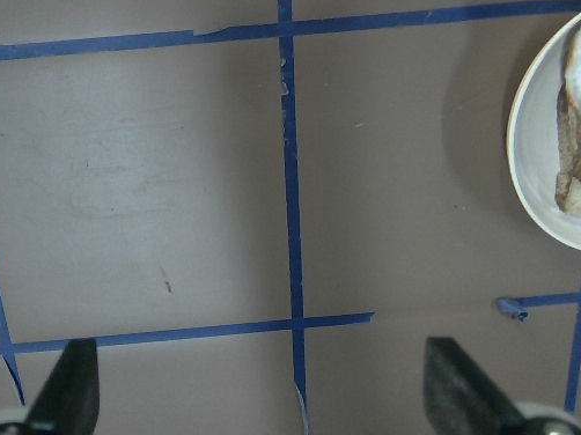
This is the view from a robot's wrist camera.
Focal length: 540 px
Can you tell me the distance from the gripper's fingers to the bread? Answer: 34.4 cm
